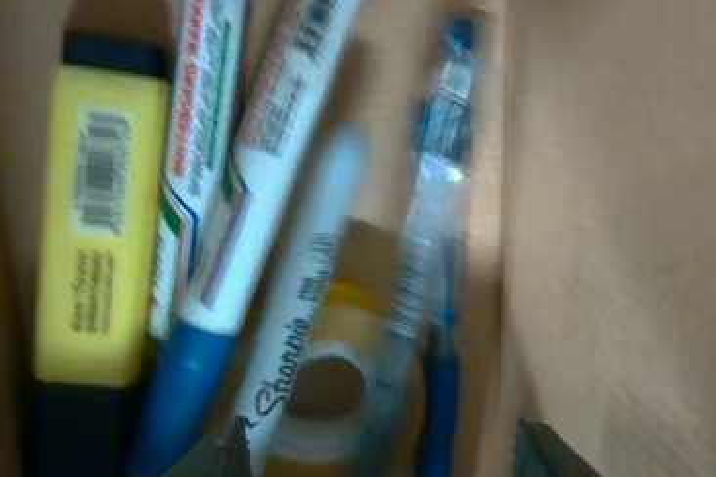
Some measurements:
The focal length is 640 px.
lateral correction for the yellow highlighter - left
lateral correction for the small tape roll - left
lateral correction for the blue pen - right
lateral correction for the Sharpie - left
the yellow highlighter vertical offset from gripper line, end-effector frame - 5 mm up
